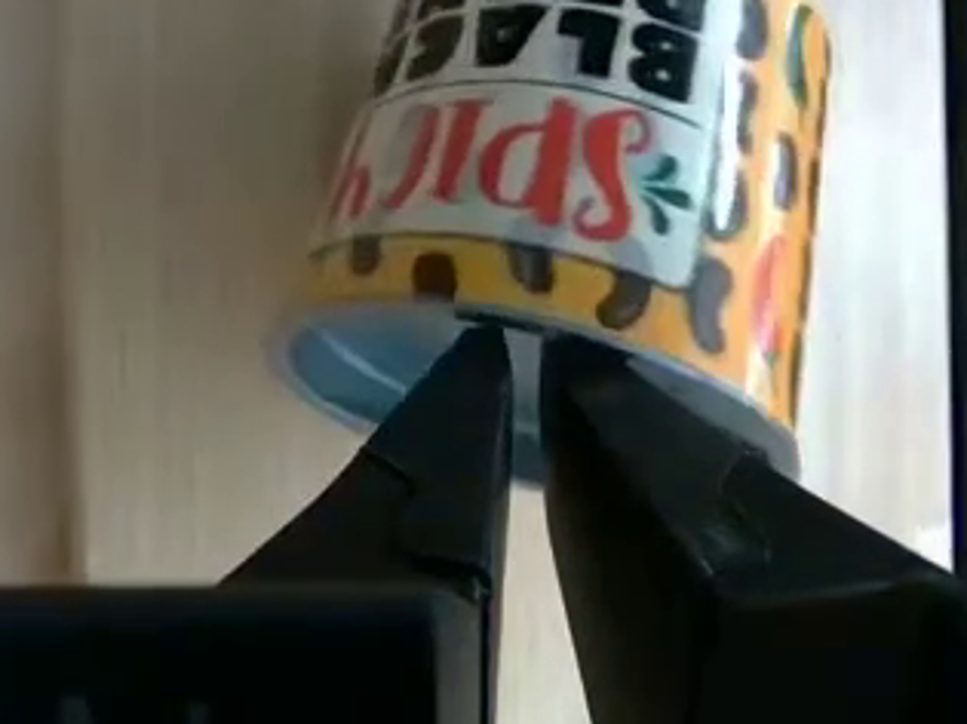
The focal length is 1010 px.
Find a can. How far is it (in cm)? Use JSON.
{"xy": [572, 191], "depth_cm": 10.4}
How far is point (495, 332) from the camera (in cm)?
10.2
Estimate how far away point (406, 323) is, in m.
0.108
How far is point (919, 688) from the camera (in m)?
0.037
